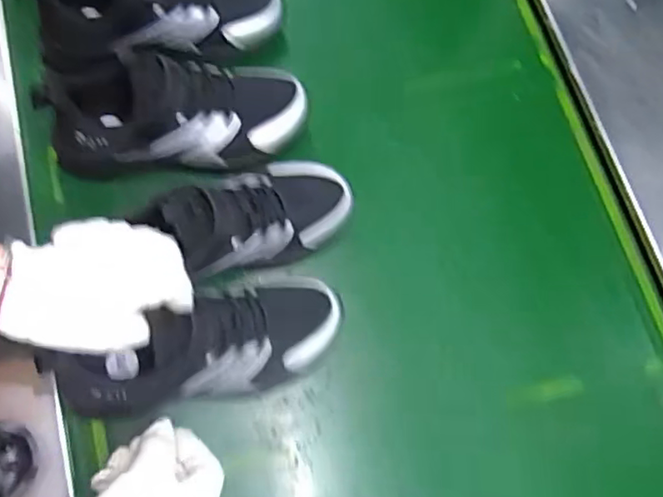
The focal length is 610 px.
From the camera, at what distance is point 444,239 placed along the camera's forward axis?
2.301 ft

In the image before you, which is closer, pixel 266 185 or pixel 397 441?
pixel 266 185

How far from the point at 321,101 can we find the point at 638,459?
476 mm

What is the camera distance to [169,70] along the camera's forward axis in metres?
0.532

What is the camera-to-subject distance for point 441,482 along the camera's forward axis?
0.696 meters

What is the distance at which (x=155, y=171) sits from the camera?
586 millimetres

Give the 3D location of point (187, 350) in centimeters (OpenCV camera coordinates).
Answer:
(-11.1, 7.8, 45.5)

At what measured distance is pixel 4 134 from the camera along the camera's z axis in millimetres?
619

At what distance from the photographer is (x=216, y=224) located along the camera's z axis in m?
0.499

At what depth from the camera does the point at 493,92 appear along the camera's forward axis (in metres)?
0.698

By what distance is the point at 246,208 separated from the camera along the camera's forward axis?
1.738 ft

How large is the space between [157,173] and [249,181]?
0.105 m

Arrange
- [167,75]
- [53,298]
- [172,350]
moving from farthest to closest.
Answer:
[167,75] → [172,350] → [53,298]

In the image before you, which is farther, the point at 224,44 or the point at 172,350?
the point at 224,44

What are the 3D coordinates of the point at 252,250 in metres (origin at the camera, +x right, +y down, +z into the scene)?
(-0.071, 0.002, 0.530)

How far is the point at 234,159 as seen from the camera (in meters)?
0.590

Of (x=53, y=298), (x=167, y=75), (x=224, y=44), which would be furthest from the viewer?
(x=224, y=44)

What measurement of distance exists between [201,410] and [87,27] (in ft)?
1.256

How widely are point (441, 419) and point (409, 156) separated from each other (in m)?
0.293

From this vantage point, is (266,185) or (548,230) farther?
(548,230)

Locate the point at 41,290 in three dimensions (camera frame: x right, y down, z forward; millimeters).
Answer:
(-205, 30, 405)

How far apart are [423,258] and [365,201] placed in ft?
0.297

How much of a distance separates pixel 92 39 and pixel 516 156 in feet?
1.484
